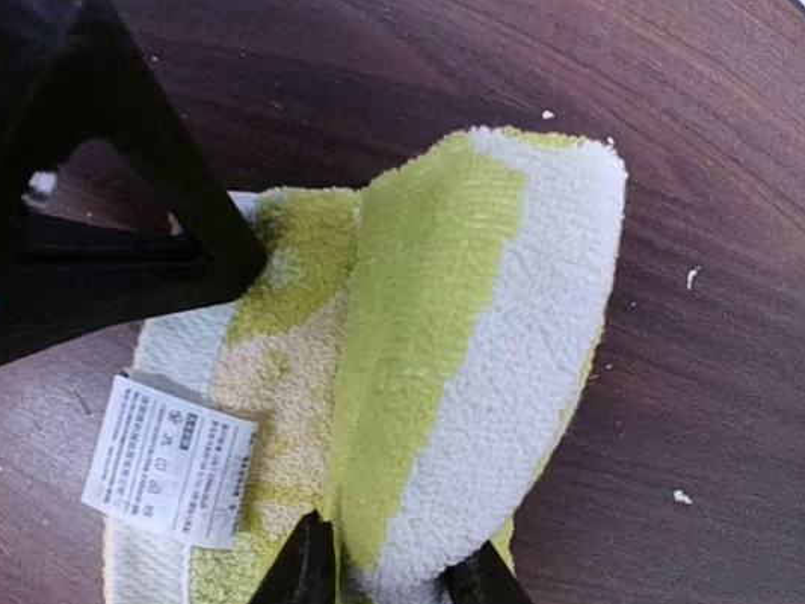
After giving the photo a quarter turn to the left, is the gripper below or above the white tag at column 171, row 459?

above

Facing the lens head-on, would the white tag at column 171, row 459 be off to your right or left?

right

